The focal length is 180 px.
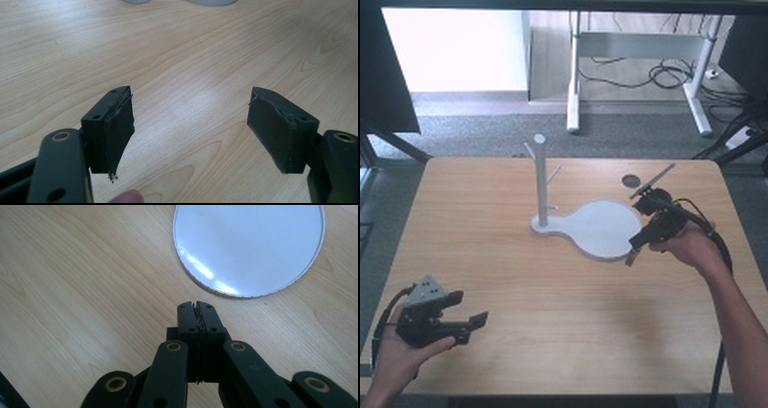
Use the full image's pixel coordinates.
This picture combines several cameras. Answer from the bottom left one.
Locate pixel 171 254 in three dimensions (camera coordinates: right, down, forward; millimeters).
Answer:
(-9, -66, 233)

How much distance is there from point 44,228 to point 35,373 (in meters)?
0.202

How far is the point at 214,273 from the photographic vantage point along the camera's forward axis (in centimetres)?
21.2

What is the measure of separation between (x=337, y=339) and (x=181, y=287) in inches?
7.24

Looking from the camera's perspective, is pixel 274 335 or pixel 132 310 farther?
pixel 132 310

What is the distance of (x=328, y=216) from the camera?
21.3 cm

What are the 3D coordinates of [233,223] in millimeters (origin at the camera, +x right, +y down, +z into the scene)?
(65, -98, 216)

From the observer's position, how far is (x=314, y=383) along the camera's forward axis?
5.4 cm

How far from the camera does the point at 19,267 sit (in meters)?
0.262

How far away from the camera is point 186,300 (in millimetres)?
227

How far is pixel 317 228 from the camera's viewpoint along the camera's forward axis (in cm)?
20.3

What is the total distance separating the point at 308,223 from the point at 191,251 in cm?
13.5

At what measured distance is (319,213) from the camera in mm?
204

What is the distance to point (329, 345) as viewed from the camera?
0.665 ft

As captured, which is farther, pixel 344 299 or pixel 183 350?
pixel 344 299

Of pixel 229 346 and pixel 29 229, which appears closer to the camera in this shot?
pixel 229 346

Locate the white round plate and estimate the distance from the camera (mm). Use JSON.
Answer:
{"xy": [254, 243], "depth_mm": 211}

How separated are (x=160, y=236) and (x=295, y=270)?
164 millimetres
